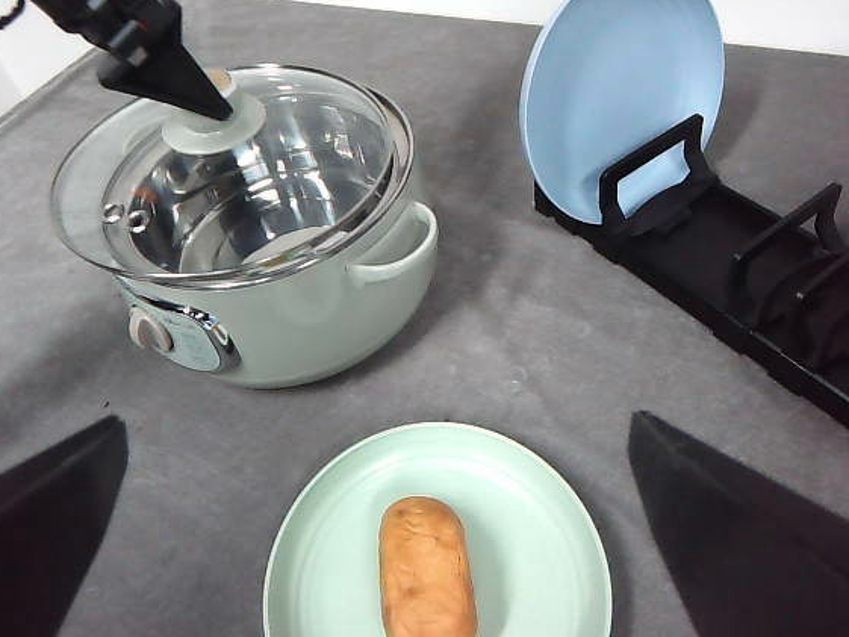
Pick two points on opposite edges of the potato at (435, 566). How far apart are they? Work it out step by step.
Real size ~ 4.8 cm
Edges: (380, 571), (468, 564)
Apparent size = sqrt((468 - 380)**2 + (571 - 564)**2) = 88 px
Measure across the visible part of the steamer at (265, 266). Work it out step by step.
Real size ~ 20.2 cm
Edges: (214, 122), (306, 383)
Apparent size = sqrt((306 - 214)**2 + (383 - 122)**2) = 277 px
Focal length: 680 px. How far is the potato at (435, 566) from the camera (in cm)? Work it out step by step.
Depth = focal length * real size / apparent size = 680 * 4.8 / 88 = 37.1 cm
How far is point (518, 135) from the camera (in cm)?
69.5
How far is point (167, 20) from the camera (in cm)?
41.2
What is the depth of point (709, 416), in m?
0.459
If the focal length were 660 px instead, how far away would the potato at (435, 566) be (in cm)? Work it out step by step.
Depth = focal length * real size / apparent size = 660 * 4.8 / 88 = 36.0 cm
